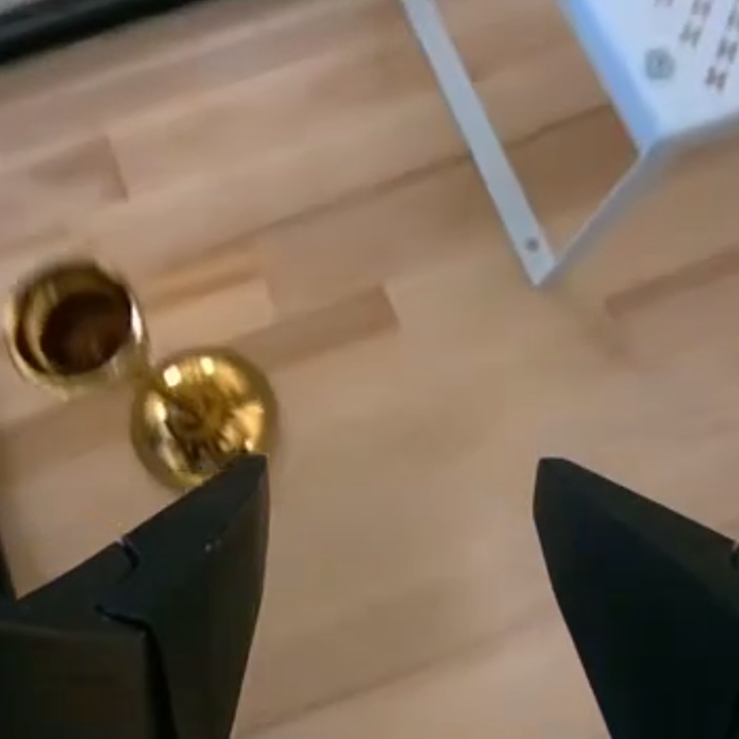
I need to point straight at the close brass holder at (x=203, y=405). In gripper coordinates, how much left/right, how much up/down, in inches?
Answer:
3 inches to the left; 3 inches down
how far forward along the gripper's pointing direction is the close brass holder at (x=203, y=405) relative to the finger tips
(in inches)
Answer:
7 inches
